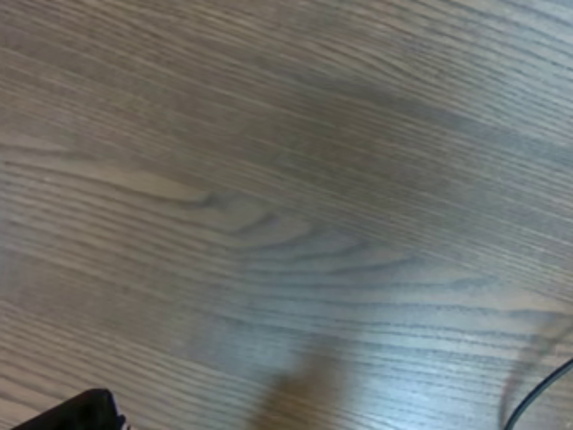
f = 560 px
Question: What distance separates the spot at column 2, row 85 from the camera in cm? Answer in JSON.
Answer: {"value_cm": 38.6}

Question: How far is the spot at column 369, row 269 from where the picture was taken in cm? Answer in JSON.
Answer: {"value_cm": 35.3}

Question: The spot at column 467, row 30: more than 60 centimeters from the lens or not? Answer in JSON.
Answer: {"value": false}

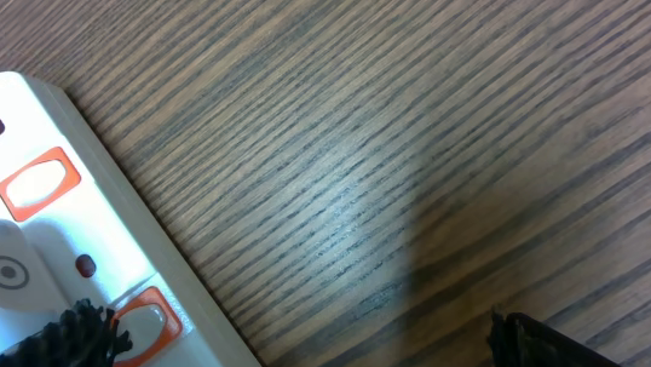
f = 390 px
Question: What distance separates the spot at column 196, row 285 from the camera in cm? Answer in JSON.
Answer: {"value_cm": 12.0}

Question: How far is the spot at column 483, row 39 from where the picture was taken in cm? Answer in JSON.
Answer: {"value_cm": 11.7}

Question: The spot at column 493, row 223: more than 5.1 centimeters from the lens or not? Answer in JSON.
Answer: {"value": true}

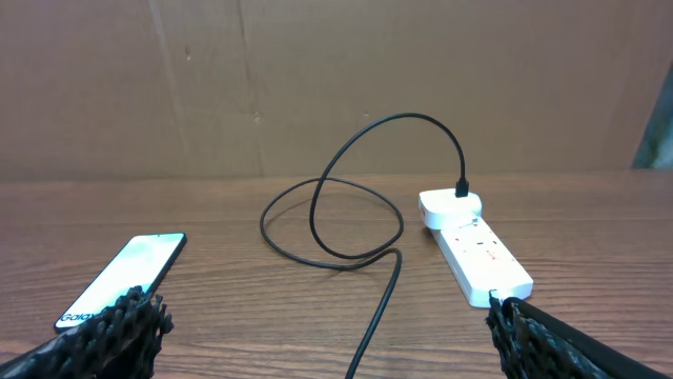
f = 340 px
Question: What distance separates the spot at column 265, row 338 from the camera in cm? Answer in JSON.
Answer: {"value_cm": 31.0}

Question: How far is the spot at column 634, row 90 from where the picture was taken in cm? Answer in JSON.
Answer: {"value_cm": 53.7}

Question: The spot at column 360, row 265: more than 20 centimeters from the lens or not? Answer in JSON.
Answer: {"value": true}

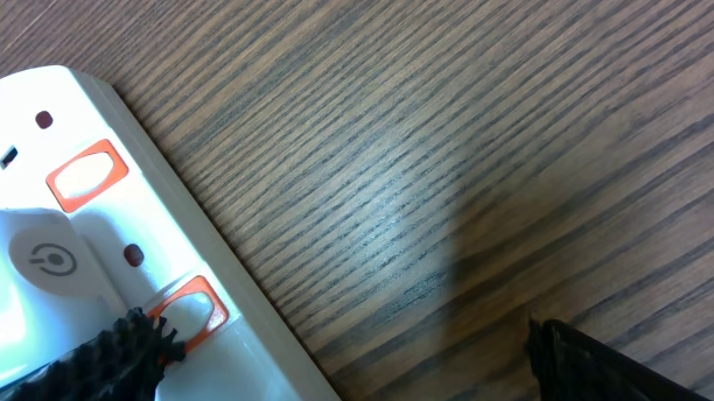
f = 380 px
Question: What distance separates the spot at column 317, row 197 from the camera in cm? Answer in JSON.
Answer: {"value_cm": 12.2}

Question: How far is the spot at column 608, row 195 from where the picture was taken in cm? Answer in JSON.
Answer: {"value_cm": 10.3}

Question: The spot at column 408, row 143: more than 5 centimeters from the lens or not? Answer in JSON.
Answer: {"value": true}

